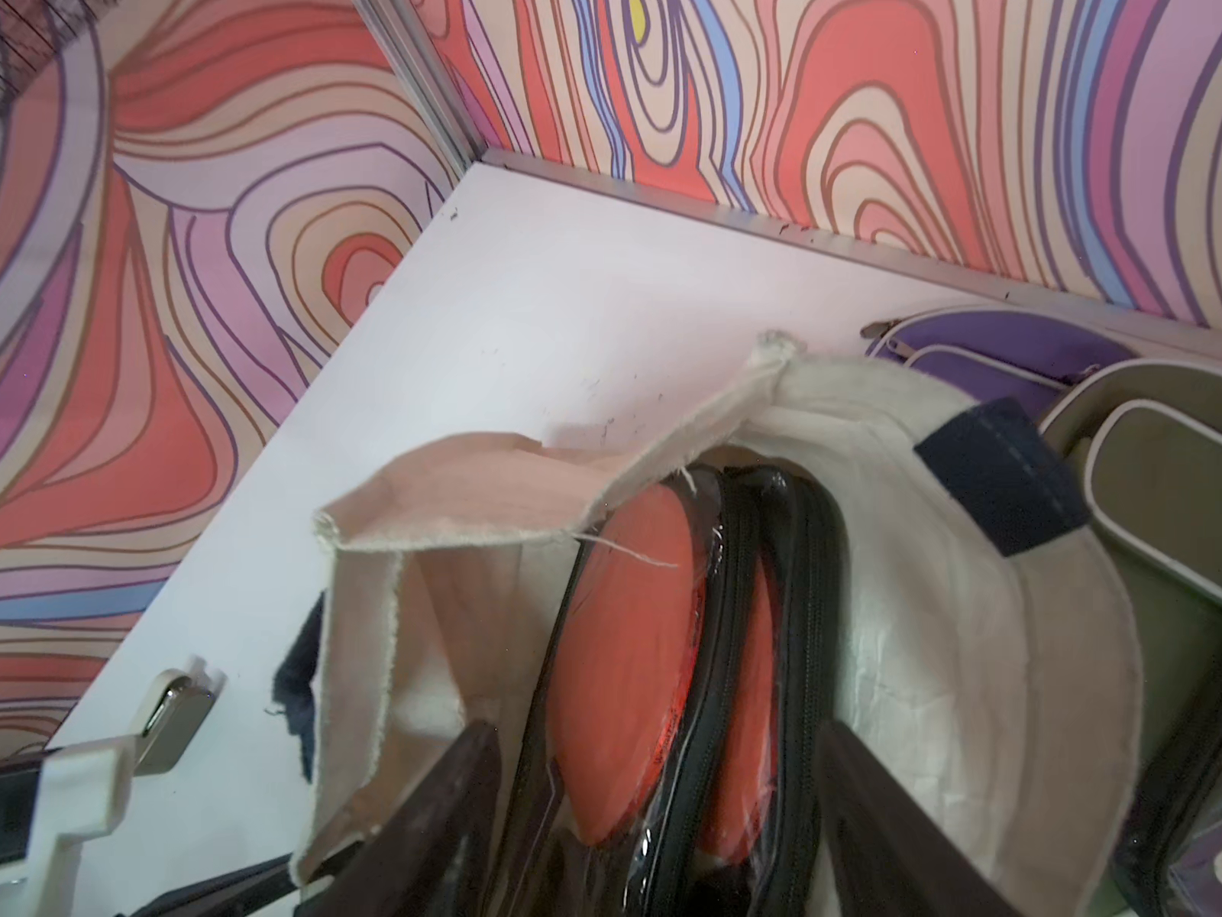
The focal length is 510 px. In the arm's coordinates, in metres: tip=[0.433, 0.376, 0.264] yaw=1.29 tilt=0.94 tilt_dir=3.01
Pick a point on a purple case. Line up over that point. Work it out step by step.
Purple case: pixel (1016, 354)
Spot straight below the gripper: (712, 743)
Error right in the picture: about 0.196 m
Error up in the picture: about 0.211 m
Picture right, in the arm's axes = (cos(yaw), sin(yaw)) = (cos(1.29), sin(1.29)) = (0.277, 0.961)
Picture up, in the arm's axes = (-sin(yaw), cos(yaw)) = (-0.961, 0.277)
Move = error right * picture right + error up * picture up = 0.196 * (0.277, 0.961) + 0.211 * (-0.961, 0.277) = (-0.148, 0.247) m
New position = tip + move = (0.433, 0.376) + (-0.148, 0.247) = (0.285, 0.623) m
Length of the move = sqrt((-0.148)^2 + 0.247^2) = 0.288 m
Lined up before the move (within 0.02 m)? 0.288 >= 0.02, so no
